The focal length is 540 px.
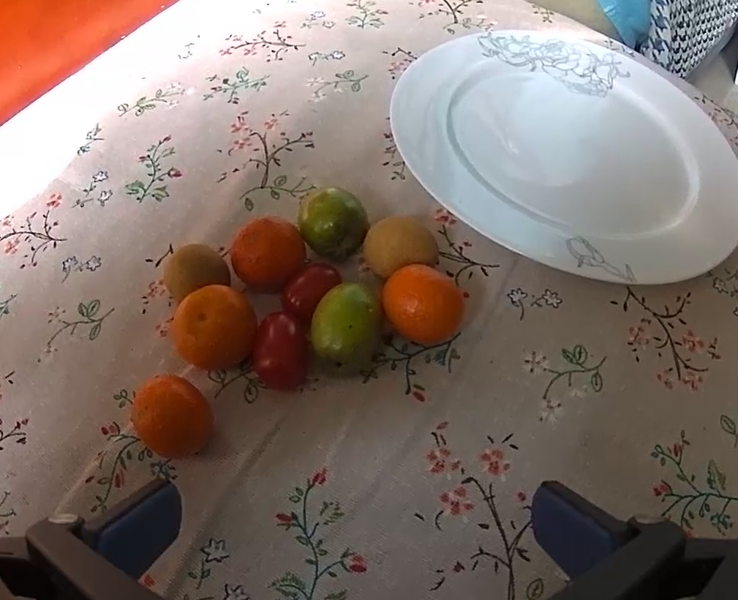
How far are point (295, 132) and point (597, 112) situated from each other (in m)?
0.18

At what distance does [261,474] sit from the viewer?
18.4cm

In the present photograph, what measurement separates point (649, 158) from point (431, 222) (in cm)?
13.9

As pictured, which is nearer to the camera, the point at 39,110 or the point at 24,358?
the point at 24,358

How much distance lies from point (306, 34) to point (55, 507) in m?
0.33

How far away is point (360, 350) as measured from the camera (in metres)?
0.20

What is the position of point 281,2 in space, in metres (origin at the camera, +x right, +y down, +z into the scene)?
(-0.067, -0.237, 0.382)

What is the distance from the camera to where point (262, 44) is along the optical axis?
34.9 cm

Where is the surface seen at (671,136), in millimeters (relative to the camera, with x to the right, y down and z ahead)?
(181, -103, 282)

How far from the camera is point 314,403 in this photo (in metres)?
0.20

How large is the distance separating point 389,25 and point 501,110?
0.406ft

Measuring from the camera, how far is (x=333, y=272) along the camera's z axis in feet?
0.72

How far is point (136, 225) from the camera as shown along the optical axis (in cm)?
25.7

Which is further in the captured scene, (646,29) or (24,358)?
(646,29)

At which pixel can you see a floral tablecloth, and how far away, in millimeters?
[618,393], 202 millimeters

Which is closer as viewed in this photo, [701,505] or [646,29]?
[701,505]

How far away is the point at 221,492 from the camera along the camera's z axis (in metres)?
0.18

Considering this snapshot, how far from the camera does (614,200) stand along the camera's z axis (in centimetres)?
25.4
